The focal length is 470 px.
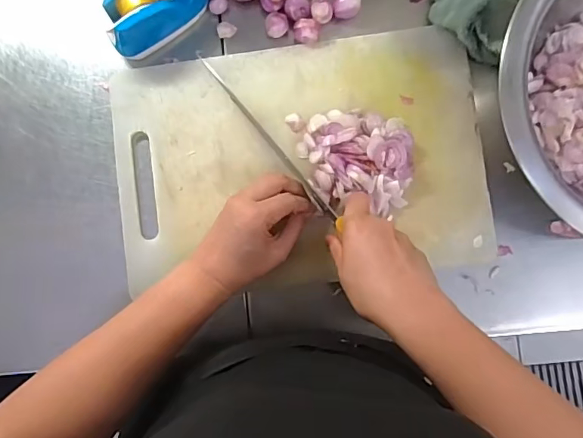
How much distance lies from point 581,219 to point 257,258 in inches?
11.71

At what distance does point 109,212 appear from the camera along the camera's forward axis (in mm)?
504

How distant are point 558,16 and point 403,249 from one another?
0.973 feet

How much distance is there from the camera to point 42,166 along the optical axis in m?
0.508

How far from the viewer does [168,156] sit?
1.653ft

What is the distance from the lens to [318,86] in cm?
51.0

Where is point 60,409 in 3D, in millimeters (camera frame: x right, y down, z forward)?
(-175, 145, 343)

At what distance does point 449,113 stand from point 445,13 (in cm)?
10.3

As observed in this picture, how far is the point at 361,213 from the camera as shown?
0.445 m

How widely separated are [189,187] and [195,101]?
0.316ft

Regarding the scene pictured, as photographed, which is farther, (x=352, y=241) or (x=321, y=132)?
(x=321, y=132)

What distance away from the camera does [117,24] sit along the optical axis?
459mm

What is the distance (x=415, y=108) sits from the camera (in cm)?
51.7

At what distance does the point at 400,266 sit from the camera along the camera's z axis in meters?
0.411

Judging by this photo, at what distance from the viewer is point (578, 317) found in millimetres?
534

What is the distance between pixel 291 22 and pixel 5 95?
0.339 metres

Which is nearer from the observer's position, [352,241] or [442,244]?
[352,241]

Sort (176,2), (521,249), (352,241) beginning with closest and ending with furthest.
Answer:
(352,241), (176,2), (521,249)

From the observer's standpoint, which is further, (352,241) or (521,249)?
(521,249)

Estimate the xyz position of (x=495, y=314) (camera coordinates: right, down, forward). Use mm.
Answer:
(215, 101, 524)

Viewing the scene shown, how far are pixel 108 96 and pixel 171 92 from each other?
0.241 feet

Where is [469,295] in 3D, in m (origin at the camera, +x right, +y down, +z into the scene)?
(0.187, 0.081, 0.518)

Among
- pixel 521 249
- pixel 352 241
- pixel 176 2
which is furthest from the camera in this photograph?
pixel 521 249
